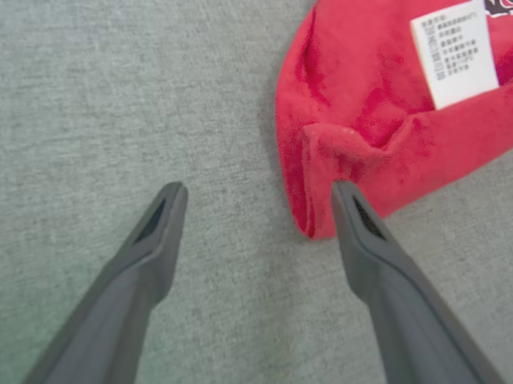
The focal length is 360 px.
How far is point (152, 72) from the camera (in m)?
0.125
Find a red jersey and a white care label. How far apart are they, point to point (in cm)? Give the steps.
Red jersey: pixel (368, 104), depth ≈ 13.2 cm
White care label: pixel (454, 53), depth ≈ 12.2 cm
Difference in the image plane ≈ 3.1 cm
Depth difference = 13.2 - 12.2 = 1.0 cm
Straight-line distance = √(difference in the image plane² + depth difference²) = √(3.1² + 1.0²) = 3.3 cm
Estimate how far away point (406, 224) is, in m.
0.140
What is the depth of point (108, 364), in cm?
6.0
